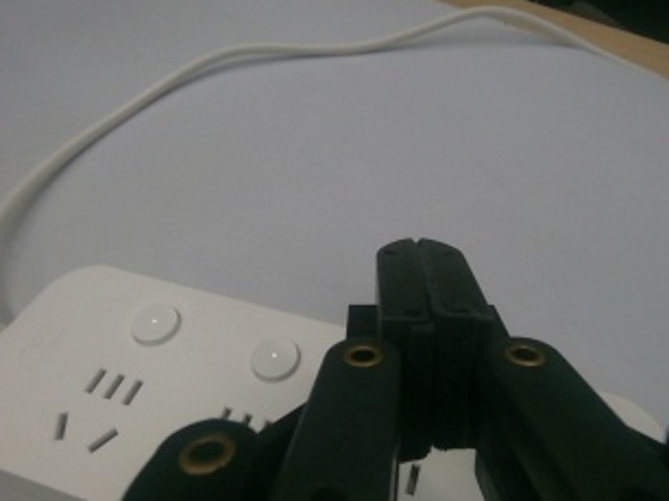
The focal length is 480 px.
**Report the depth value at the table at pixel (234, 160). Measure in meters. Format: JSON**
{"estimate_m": 0.261}

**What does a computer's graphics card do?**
It processes and renders the images shown on the screen.

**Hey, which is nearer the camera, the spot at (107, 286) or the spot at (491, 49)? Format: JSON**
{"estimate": "spot at (107, 286)"}

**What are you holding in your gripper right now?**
Nothing, the jaws are closed and empty.

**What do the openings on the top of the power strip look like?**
Narrow dark slots, some of them slanted.

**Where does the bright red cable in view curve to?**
The cable is white, not red.

